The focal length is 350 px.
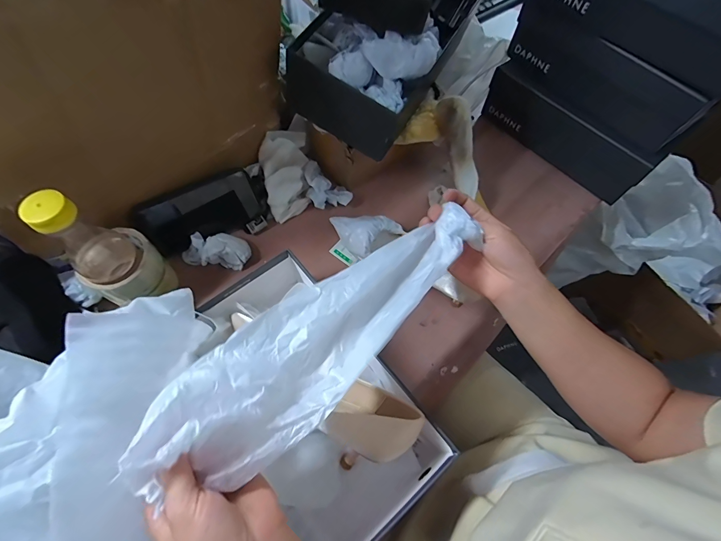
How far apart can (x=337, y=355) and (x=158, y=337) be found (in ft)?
0.481

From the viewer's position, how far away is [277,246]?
0.549 meters

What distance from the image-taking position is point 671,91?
45.9 centimetres

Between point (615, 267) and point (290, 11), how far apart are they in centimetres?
90.6

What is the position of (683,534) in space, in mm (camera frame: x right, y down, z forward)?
(193, 158, 208)

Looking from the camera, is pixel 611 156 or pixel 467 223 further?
pixel 611 156

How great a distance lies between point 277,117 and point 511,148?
1.408 feet

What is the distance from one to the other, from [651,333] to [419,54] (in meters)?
1.024

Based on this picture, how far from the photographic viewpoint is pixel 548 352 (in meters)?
0.346

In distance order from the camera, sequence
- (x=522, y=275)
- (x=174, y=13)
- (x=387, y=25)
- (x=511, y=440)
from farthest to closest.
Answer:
(x=511, y=440), (x=387, y=25), (x=174, y=13), (x=522, y=275)

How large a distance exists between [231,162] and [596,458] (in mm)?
624

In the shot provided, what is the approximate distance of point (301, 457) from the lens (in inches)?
14.90

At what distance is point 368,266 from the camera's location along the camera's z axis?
1.045ft

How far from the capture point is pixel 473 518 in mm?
377

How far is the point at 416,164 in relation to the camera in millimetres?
632

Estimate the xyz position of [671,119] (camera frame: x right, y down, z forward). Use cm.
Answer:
(43.2, -21.0, 48.2)

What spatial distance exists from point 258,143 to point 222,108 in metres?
0.079

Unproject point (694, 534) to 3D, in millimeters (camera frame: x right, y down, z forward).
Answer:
(197, 156, 205)

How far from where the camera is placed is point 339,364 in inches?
11.26

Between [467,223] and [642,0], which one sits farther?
[642,0]

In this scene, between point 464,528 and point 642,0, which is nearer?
point 464,528

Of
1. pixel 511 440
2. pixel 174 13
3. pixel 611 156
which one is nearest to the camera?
pixel 174 13

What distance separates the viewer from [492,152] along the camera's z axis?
0.635 m
